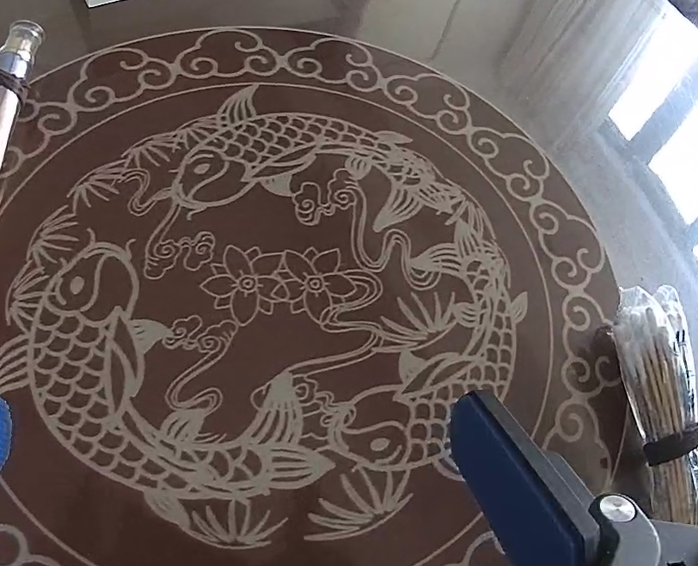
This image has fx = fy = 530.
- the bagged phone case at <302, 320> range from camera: no bagged phone case in this image
